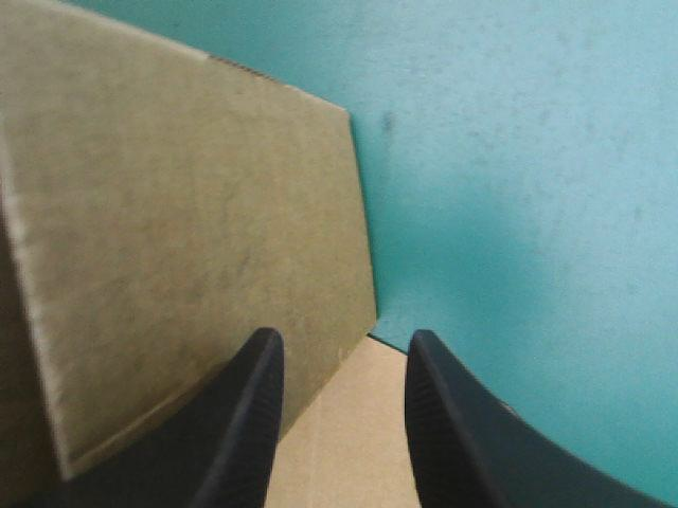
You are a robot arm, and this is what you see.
1. Compare the depth of the side wall at (192, 234) and the point at (263, 85); which is closer to the camera?
side wall at (192, 234)
2. Which of the point at (349, 167) and the point at (436, 430) is at the greater distance from the camera?
point at (349, 167)
3. What distance is the point at (392, 61) from the camera at in inches?
9.5
4. Which is the more faraway one, the point at (491, 458) or the point at (476, 146)?
point at (476, 146)
5. Quick one: depth of the point at (59, 125) in inches?
3.5
